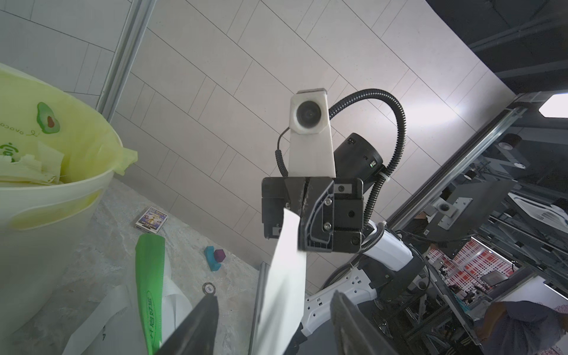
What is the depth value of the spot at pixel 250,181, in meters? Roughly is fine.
0.71 meters.
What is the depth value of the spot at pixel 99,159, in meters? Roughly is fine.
0.30 meters.
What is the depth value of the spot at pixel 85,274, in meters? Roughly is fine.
0.41 meters.
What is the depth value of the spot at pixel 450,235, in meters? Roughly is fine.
0.60 meters.
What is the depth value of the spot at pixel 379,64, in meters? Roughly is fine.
0.58 meters.
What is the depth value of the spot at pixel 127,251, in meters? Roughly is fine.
0.50 meters.
